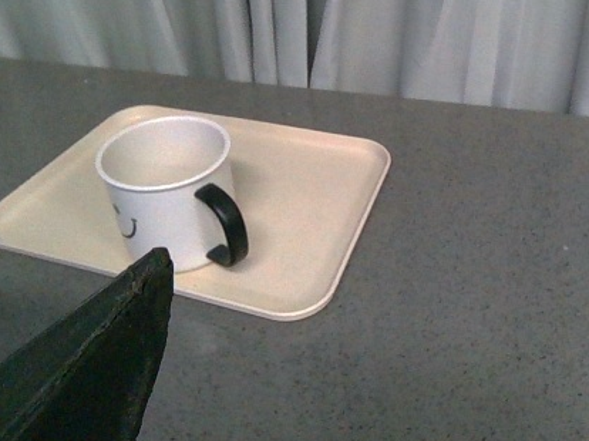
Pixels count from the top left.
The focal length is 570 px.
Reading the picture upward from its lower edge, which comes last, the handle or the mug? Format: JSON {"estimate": "the mug"}
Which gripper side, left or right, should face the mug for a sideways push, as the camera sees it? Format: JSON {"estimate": "left"}
